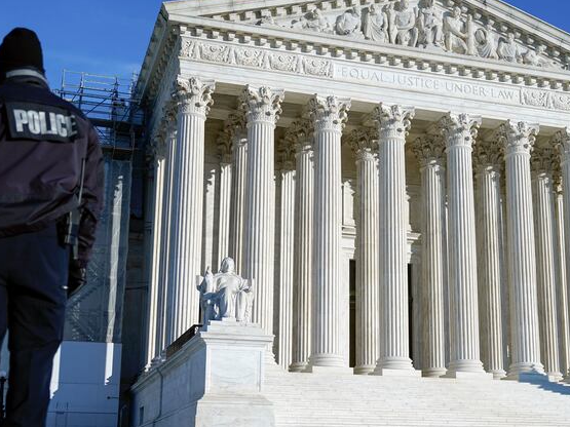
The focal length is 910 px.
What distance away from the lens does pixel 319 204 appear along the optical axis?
36.4 metres

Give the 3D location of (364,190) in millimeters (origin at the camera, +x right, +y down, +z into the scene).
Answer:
(3468, -1013, 39863)

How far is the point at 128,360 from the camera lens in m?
42.5

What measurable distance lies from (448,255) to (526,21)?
11310 millimetres

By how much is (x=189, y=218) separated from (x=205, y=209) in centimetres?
596

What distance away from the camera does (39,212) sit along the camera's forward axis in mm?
5689

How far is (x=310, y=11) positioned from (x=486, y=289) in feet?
47.6

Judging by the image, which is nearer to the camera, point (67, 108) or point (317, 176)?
point (67, 108)

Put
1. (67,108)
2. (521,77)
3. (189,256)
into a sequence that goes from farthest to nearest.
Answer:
(521,77) > (189,256) > (67,108)

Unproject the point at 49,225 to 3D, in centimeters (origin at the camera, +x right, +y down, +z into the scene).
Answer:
(-148, 7, 578)

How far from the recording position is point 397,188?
123ft

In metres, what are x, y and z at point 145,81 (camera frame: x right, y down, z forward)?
(-6.67, -6.30, 43.93)

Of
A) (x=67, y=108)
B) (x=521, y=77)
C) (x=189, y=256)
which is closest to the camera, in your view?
(x=67, y=108)

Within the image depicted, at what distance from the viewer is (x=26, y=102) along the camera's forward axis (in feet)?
19.4

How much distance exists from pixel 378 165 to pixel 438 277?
18.4 ft

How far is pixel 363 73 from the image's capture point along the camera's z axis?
38.8m

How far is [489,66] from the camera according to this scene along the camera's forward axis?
40167 millimetres

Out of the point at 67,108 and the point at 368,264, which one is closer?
the point at 67,108

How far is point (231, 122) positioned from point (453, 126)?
968 centimetres

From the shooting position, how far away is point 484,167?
1687 inches

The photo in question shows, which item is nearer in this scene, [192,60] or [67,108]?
[67,108]

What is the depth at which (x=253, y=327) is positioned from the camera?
27.0 m

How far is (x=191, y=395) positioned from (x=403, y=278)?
12.0 meters
